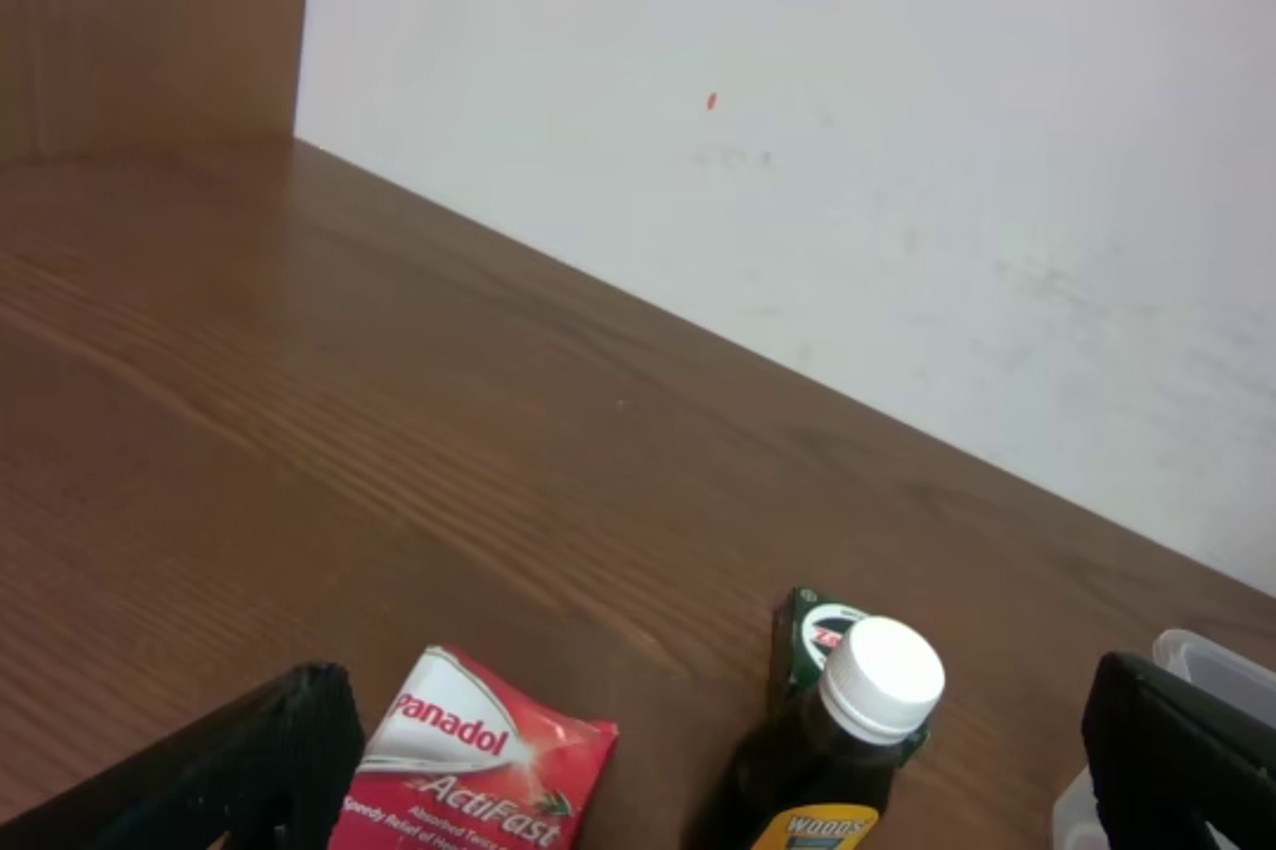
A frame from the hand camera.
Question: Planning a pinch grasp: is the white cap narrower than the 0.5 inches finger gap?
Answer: No

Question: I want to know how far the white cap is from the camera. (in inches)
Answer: 8.0 inches

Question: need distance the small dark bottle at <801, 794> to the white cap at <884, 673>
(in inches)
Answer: 1.8 inches

